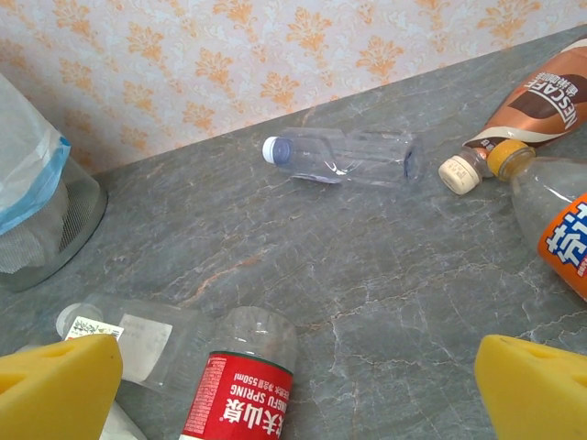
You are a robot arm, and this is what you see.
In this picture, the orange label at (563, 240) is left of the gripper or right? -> right
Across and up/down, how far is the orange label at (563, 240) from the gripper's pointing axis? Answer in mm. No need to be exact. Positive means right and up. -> [156, -31]
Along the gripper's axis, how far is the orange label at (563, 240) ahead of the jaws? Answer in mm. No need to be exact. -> 112
